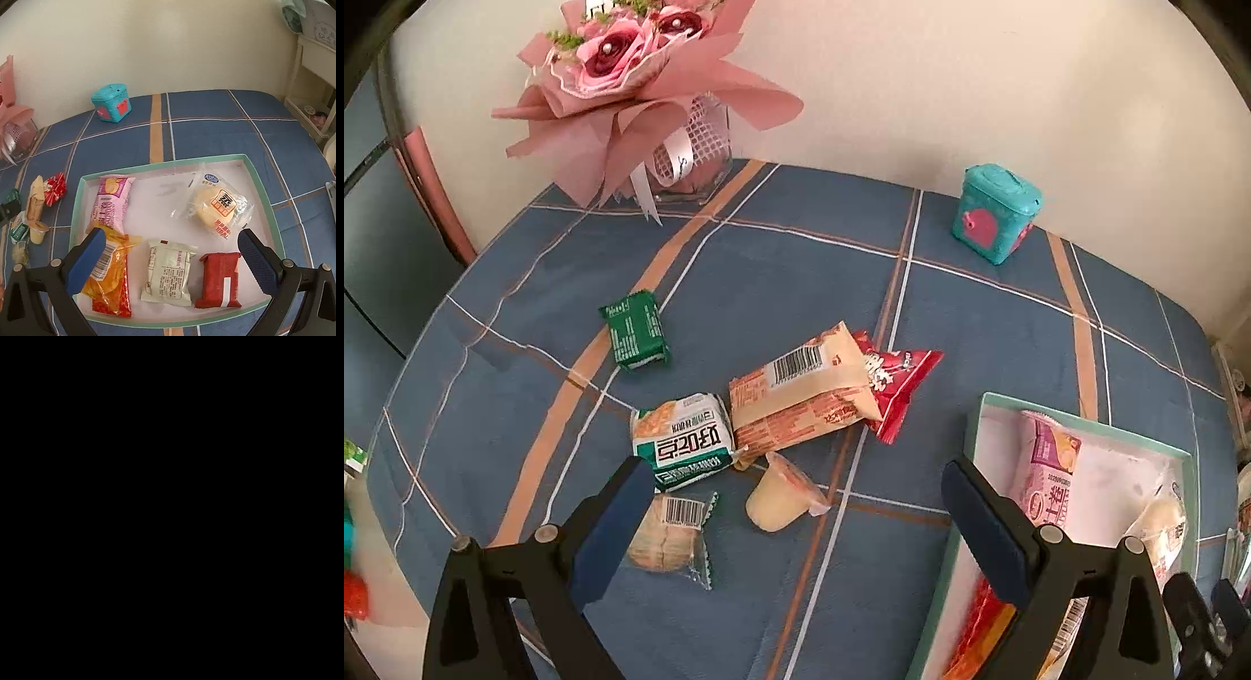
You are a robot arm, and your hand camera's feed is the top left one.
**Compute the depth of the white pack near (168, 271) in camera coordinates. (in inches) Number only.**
6.3

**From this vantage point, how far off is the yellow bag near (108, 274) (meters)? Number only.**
0.136

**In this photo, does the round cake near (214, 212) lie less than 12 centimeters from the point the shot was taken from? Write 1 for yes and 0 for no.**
0

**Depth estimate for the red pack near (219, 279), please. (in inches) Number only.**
5.5

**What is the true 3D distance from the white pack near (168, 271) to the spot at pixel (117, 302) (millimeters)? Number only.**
77

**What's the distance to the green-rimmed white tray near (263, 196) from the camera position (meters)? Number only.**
0.199

